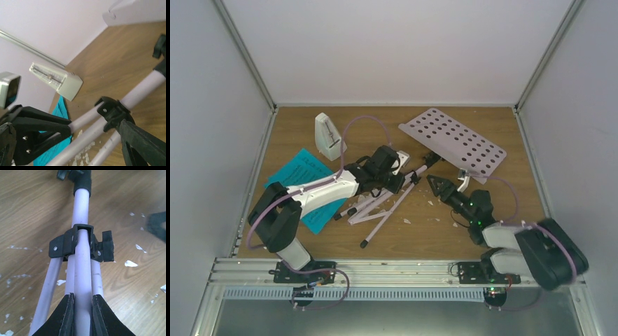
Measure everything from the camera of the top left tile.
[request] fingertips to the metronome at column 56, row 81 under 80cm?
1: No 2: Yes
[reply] 2
